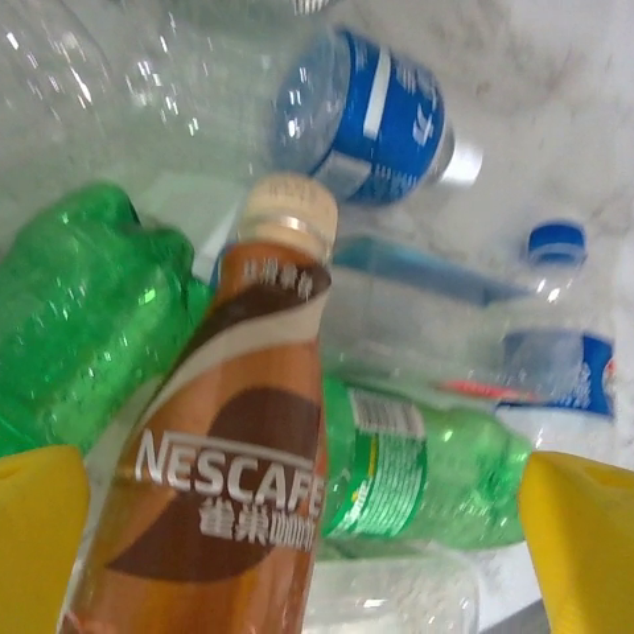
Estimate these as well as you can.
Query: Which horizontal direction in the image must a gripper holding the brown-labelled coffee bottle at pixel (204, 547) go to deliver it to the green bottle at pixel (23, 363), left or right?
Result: left
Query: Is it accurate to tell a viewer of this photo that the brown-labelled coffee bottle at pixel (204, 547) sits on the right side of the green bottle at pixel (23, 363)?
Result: yes
